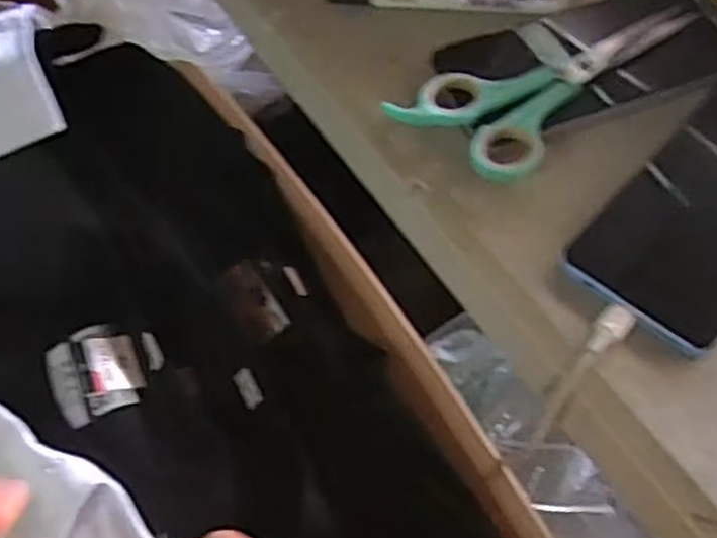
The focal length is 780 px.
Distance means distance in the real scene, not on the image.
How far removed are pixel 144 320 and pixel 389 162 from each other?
15.6 cm

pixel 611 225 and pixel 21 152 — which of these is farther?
pixel 21 152

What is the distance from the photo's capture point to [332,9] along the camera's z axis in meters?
0.467

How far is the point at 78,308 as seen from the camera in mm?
422

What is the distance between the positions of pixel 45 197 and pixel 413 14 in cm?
23.8

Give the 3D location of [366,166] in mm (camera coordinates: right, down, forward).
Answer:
(4, -56, 429)

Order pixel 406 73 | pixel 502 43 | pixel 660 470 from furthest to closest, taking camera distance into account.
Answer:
1. pixel 502 43
2. pixel 406 73
3. pixel 660 470

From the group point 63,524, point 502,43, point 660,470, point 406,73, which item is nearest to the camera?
point 660,470

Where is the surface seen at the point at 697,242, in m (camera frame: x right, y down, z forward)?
(0.158, -0.013, 0.370)

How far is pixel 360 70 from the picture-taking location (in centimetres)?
44.2

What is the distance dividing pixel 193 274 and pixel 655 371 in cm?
23.9

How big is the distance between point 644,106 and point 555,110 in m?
0.049

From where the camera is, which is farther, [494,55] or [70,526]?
[494,55]

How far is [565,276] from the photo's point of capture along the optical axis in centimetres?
36.3

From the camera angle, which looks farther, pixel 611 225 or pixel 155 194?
pixel 155 194

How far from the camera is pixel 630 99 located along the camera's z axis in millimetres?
419

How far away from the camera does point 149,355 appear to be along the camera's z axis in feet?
1.355

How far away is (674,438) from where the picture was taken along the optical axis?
1.059 feet

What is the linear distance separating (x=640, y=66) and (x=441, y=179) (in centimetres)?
13.3

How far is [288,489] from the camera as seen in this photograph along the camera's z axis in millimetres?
365

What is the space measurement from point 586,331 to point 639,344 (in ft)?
0.075

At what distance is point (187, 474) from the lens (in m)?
0.381

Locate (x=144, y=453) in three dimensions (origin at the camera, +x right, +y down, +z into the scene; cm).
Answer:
(-10.8, 9.3, 39.0)
